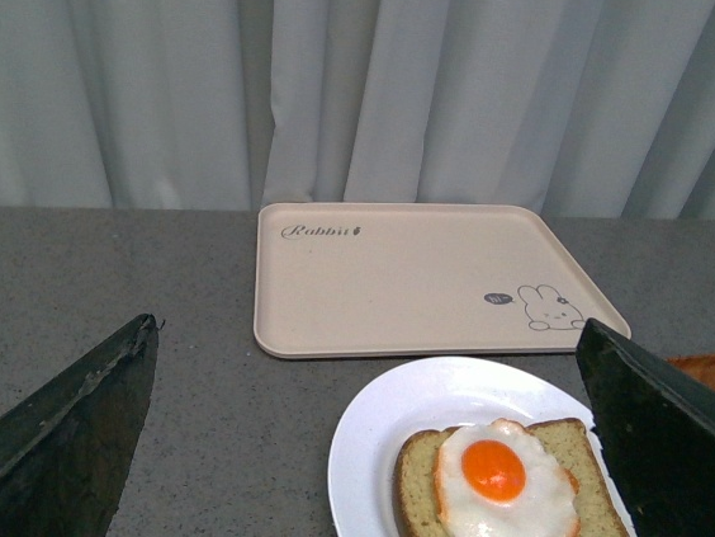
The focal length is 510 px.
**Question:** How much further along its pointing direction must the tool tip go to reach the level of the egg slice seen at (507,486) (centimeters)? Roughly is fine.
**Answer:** 11 centimeters

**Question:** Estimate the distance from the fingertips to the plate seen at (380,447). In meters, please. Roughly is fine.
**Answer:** 0.30 meters

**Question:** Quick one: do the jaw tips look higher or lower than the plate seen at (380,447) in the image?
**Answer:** higher

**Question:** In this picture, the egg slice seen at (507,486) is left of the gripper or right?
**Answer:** right

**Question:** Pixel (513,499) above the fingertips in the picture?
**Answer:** no

